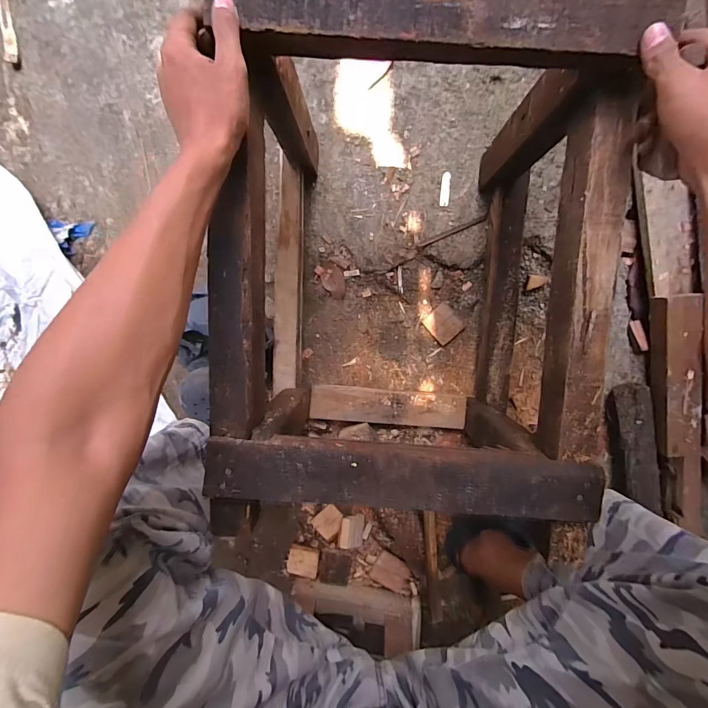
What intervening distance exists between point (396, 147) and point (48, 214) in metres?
0.658

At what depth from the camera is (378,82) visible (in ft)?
2.145

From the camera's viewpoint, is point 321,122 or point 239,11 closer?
point 239,11

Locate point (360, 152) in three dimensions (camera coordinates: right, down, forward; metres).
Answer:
(0.011, -0.365, 0.671)

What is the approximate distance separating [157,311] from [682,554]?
550 mm

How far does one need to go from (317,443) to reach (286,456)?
0.118 feet

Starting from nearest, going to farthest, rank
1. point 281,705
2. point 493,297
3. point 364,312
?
point 281,705 → point 493,297 → point 364,312

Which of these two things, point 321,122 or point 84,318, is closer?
point 84,318

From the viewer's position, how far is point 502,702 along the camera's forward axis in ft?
1.216

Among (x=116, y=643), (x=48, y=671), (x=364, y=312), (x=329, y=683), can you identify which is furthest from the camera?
(x=364, y=312)

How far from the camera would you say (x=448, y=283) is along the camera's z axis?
0.720 meters

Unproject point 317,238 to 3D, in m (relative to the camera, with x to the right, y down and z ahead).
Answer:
(-0.069, -0.218, 0.698)

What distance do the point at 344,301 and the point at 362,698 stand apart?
579 millimetres

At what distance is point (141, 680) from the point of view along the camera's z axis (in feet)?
0.953

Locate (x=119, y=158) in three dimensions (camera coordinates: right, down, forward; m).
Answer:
(-0.442, -0.368, 0.699)

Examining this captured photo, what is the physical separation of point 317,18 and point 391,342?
510 millimetres

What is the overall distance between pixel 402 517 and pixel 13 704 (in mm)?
643

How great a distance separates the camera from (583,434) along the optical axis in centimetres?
38.8

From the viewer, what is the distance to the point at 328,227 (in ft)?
2.279

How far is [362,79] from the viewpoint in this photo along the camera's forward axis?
65.4 centimetres

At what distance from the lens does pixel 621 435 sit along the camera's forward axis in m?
0.681

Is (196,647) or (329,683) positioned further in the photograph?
(329,683)

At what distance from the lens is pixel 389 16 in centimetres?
31.6
